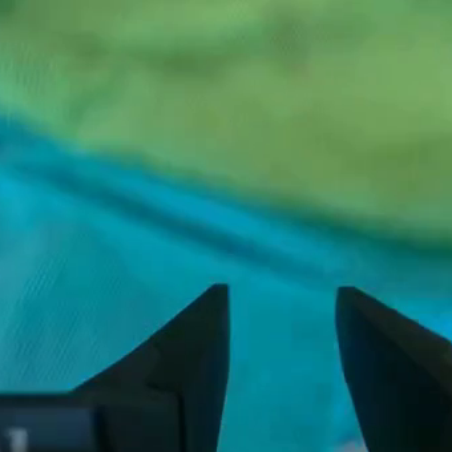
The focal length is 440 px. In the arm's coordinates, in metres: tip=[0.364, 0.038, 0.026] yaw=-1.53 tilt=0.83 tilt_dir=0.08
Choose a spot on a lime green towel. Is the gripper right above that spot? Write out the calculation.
Lime green towel: at (333, 107)
Where the gripper would land: (288, 347)
Offset right in the image ≈ 0.023 m
Offset up in the image ≈ 0.100 m
Image right, in the arm's axes = (cos(yaw), sin(yaw)) = (cos(-1.53), sin(-1.53)) = (0.041, -0.999)
Image up, in the arm's axes = (-sin(yaw), cos(yaw)) = (0.999, 0.041)
Move = offset right × image right + offset up × image up = 0.023 × (0.041, -0.999) + 0.100 × (0.999, 0.041) = (0.101, -0.019) m
Target = tip + move = (0.364, 0.038) + (0.101, -0.019) = (0.465, 0.019) m
Distance to move = √(0.101² + (-0.019)²) = 0.103 m
Lined up (within 0.02 m)? 0.103 ≥ 0.02, so no
